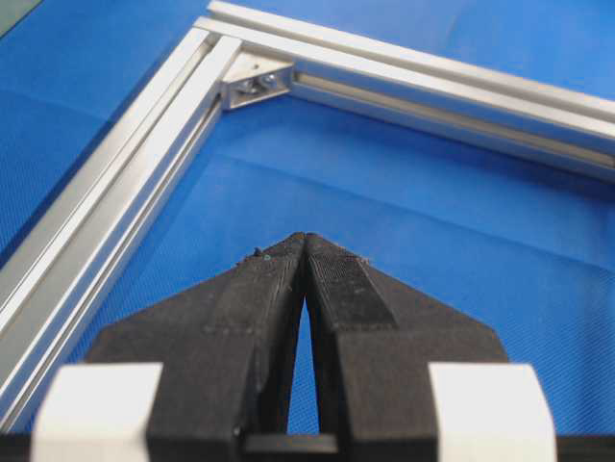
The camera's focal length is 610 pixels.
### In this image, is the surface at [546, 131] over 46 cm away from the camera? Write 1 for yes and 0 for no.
0

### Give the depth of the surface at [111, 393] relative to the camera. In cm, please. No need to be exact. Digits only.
7

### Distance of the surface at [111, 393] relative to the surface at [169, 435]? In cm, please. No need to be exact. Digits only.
1

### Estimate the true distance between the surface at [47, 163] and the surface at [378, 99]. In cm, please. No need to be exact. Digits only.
17

